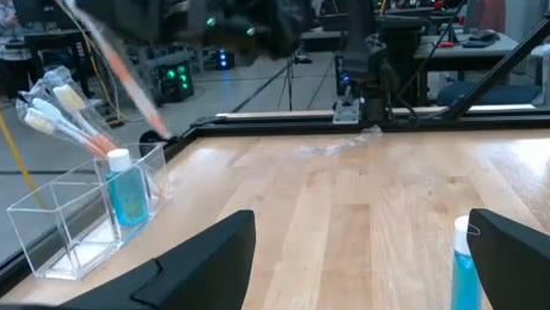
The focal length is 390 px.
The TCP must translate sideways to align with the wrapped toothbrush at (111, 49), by 9 inches left.
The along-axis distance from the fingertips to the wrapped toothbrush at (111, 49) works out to 13 inches.
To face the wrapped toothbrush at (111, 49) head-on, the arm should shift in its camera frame up.
